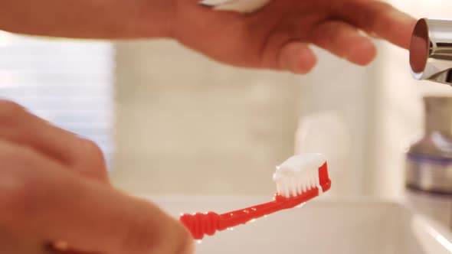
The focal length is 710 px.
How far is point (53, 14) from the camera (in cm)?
52.1
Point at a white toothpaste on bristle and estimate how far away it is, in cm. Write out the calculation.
Position in the image: (299, 174)
Endpoints: (276, 188), (325, 158)
Apparent span = √((325 - 276)² + (188 - 158)²) = 57 px
Actual span ≈ 3.0 cm
Depth = focal length · actual span / apparent span = 710 · 3.0 / 57 = 37.4 cm
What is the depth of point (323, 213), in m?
0.505
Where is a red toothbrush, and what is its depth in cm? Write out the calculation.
Position in the image: (288, 195)
Endpoints: (191, 233), (326, 167)
Apparent span = √((326 - 191)² + (233 - 167)²) = 150 px
Actual span ≈ 7.8 cm
Depth = focal length · actual span / apparent span = 710 · 7.8 / 150 = 36.9 cm
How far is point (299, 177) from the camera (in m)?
0.372
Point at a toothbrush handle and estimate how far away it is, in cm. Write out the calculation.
Position in the image: (240, 215)
Endpoints: (187, 227), (328, 187)
Apparent span = √((328 - 187)² + (227 - 187)²) = 147 px
Actual span ≈ 7.1 cm
Depth = focal length · actual span / apparent span = 710 · 7.1 / 147 = 34.3 cm
